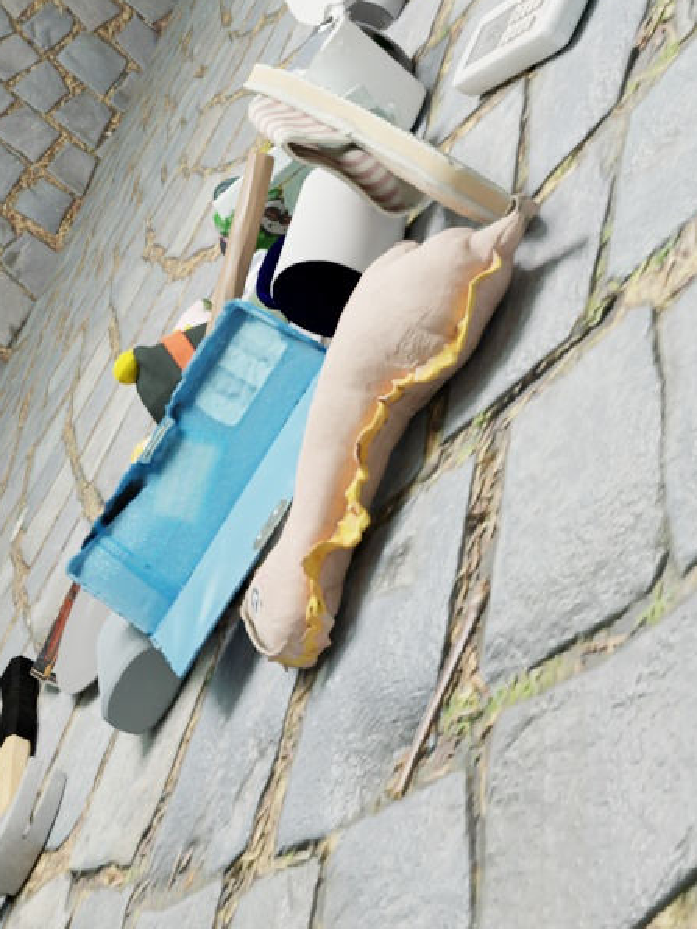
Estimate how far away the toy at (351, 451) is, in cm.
78.6
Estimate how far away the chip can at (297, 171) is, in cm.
125.2
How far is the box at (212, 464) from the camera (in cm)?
94.8
